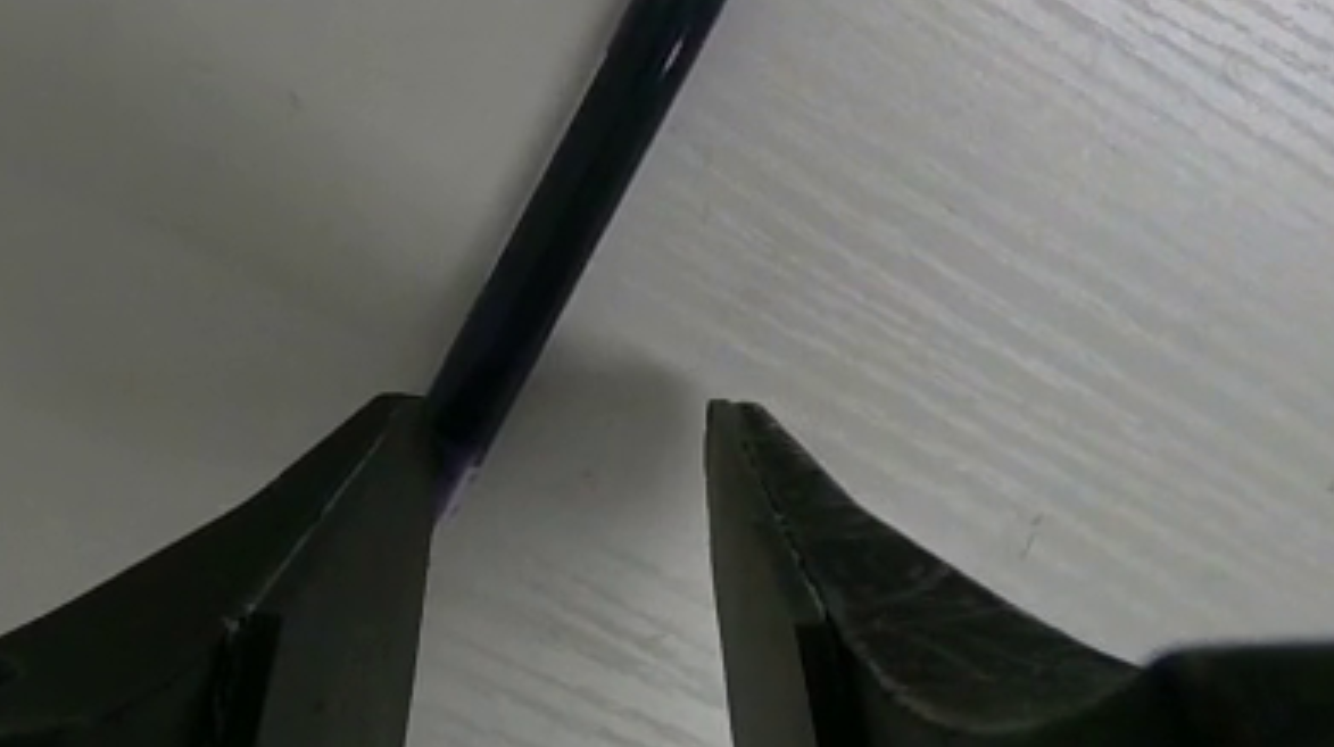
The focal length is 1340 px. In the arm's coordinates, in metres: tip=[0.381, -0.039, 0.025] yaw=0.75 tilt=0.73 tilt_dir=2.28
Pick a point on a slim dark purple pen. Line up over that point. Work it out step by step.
Slim dark purple pen: pixel (609, 127)
Where the gripper would land: (566, 396)
Offset right in the picture ≈ 0.005 m
Offset up in the picture ≈ 0.032 m
Picture right, in the arm's axes = (cos(yaw), sin(yaw)) = (cos(0.75), sin(0.75)) = (0.732, 0.682)
Picture up, in the arm's axes = (-sin(yaw), cos(yaw)) = (-0.682, 0.732)
Move = offset right · picture right + offset up · picture up = 0.005 · (0.732, 0.682) + 0.032 · (-0.682, 0.732) = (-0.018, 0.027) m
Target = tip + move = (0.381, -0.039) + (-0.018, 0.027) = (0.363, -0.012) m
Distance to move = √((-0.018)² + 0.027²) = 0.032 m
Lined up before moving (within 0.02 m)? 0.032 ≥ 0.02, so no
